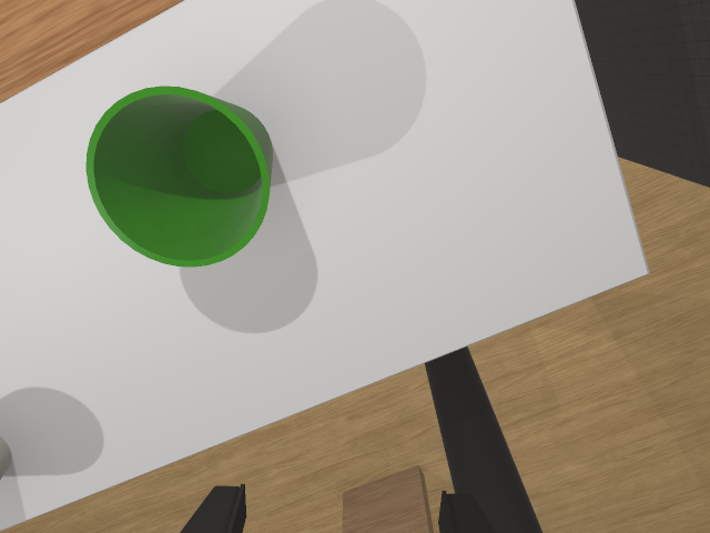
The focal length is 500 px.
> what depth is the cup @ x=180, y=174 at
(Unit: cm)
26.6
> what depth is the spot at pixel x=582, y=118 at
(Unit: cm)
26.9
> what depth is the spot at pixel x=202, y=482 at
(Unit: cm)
149.3
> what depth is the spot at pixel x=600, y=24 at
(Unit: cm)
43.6
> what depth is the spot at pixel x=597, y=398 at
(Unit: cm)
138.0
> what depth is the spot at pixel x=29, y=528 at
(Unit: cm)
156.2
